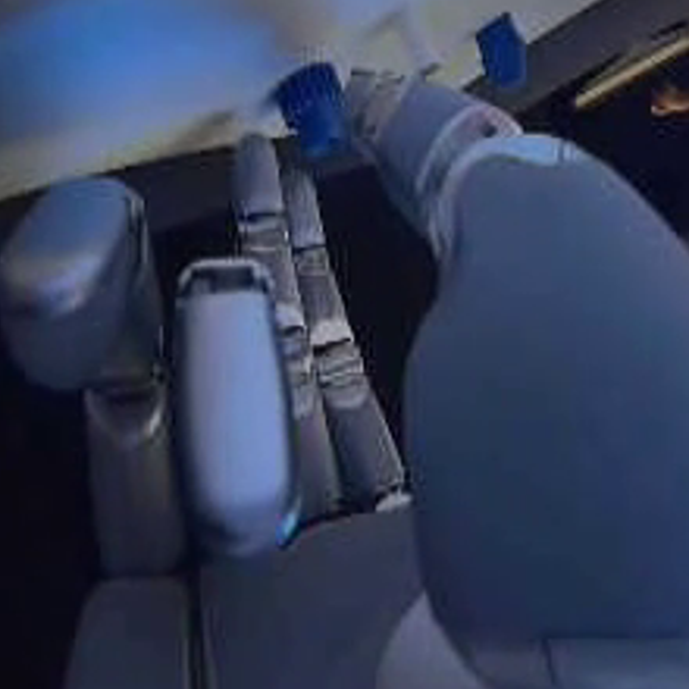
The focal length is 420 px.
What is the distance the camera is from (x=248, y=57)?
104mm

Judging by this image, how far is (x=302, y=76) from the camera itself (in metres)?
0.124

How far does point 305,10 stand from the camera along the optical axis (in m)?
0.094

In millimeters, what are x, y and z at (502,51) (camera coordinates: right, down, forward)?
(69, -104, 159)

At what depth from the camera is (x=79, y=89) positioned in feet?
0.253

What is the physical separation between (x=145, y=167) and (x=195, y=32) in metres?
0.065

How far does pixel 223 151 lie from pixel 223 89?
0.052 meters

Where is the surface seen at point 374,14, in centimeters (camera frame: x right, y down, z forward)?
(0.7, -7.9, 11.1)

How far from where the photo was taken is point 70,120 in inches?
3.36

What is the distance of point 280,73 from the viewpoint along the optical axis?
12.2 cm

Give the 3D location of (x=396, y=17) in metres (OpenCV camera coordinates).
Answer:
(0.015, -0.085, 0.119)

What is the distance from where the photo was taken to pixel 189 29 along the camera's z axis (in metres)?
0.080

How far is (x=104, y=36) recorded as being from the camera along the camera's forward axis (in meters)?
0.067

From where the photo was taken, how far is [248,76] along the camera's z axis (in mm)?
114
